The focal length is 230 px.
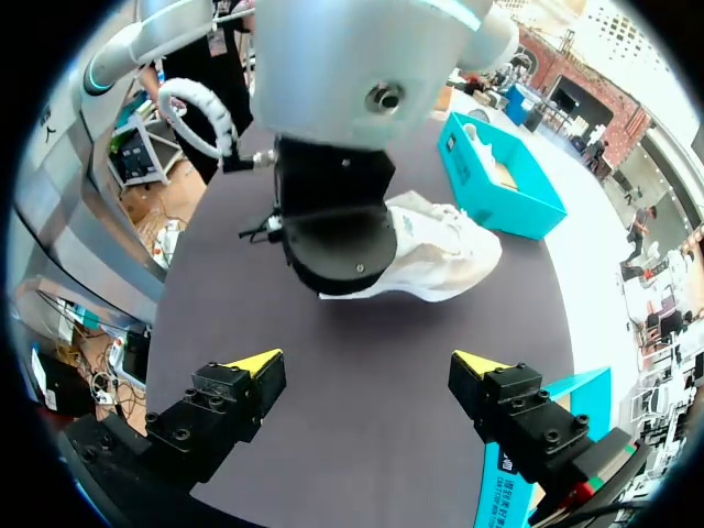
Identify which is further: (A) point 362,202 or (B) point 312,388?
(B) point 312,388

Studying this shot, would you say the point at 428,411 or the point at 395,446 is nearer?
the point at 395,446

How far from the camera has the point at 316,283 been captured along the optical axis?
0.130m

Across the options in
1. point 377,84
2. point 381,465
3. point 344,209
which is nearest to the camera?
point 377,84

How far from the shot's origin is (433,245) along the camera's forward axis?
0.781 feet

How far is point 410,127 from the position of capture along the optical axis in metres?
0.084

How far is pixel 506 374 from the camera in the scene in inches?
2.81

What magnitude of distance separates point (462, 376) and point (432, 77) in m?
0.128

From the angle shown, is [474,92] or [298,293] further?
[474,92]

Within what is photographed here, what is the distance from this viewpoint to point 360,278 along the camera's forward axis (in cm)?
12.9

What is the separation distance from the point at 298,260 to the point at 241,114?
43.23 inches

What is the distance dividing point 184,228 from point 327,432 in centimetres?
160.0

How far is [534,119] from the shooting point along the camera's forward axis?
10.272ft

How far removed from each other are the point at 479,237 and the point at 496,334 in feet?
0.782

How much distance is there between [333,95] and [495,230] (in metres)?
0.590

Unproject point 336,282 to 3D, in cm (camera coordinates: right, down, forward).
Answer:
(-1.8, 0.6, 12.6)

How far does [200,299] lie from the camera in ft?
1.120

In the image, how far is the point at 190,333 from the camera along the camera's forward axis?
31.0 centimetres

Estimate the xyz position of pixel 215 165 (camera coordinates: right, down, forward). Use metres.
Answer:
(-0.768, -0.526, 0.888)

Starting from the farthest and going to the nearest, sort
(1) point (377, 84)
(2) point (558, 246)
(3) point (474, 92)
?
1. (3) point (474, 92)
2. (2) point (558, 246)
3. (1) point (377, 84)

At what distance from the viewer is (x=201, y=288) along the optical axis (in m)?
0.351

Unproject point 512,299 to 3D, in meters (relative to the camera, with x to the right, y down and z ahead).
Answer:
(0.326, 0.067, 0.451)
